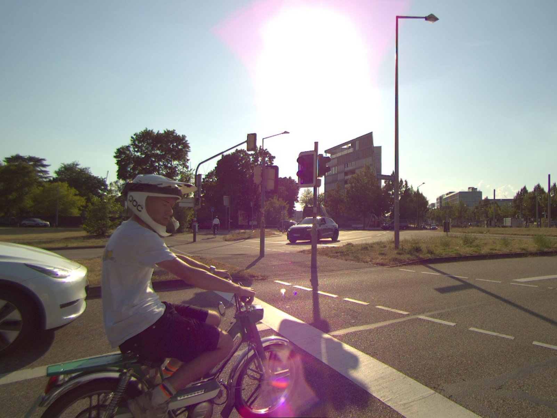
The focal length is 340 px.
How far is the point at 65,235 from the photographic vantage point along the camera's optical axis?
5.85 ft

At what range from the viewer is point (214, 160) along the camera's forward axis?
72.0 m

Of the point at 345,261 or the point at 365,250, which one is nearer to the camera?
the point at 345,261

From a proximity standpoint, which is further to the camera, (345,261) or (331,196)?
(331,196)

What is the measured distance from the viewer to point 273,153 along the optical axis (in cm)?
6908

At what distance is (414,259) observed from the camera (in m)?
10.5

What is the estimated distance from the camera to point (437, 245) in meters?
13.6

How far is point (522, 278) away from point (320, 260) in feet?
17.3

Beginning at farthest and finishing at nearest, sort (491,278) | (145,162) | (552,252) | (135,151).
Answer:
(135,151) → (145,162) → (552,252) → (491,278)

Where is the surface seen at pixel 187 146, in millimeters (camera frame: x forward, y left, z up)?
(76027, 19652, 13150)

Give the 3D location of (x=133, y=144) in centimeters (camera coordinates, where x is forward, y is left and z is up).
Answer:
(6939, 2842, 1225)

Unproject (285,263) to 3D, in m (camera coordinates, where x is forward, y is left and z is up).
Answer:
(10.02, -0.21, -1.52)

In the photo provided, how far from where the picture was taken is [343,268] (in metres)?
9.23

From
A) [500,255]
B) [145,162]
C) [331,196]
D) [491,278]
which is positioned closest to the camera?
[491,278]

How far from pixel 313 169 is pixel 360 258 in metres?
3.38

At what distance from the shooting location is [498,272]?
840 cm

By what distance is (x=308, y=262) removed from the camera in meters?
9.90

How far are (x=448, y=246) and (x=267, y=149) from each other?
192 feet

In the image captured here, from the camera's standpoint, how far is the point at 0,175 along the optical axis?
70.1 metres

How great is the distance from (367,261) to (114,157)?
7377 centimetres

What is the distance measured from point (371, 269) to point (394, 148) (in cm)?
677

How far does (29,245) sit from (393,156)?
1248 centimetres
